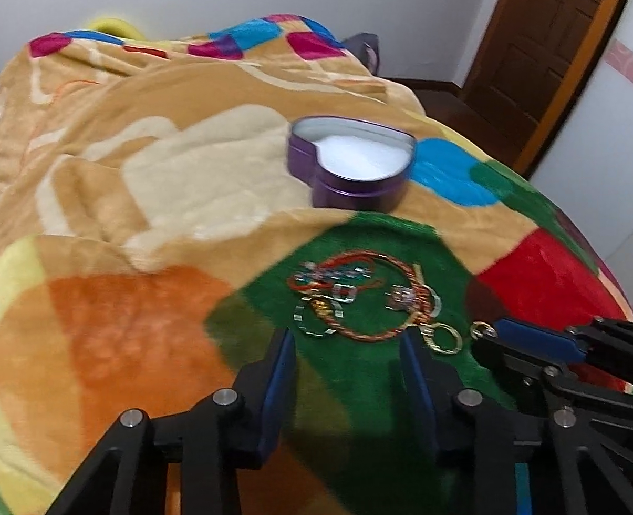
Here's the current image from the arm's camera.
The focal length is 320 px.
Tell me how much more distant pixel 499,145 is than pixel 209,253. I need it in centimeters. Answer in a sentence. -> Depth difference is 137.6 centimetres.
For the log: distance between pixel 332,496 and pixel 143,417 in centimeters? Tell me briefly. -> Best guess: 7.5 centimetres.
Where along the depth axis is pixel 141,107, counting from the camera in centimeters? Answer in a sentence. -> I'd say 25.3 centimetres.
